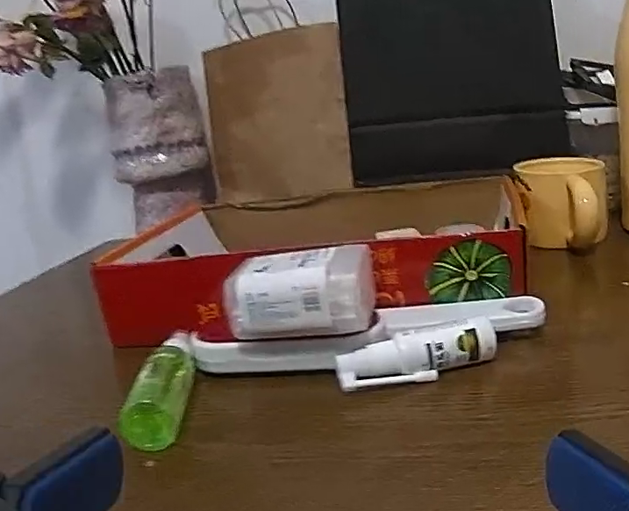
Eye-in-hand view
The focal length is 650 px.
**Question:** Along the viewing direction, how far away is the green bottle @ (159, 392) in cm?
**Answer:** 35.0 centimeters

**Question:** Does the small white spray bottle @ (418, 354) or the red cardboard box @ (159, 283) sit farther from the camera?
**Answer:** the red cardboard box

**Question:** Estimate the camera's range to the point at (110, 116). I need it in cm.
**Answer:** 83.9 centimeters

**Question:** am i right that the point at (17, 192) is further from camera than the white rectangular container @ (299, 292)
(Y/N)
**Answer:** Y

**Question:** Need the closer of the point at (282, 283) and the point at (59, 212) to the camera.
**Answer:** the point at (282, 283)

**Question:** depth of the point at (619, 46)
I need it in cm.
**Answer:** 57.7 centimeters

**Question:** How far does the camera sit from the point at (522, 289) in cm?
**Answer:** 43.0 centimeters

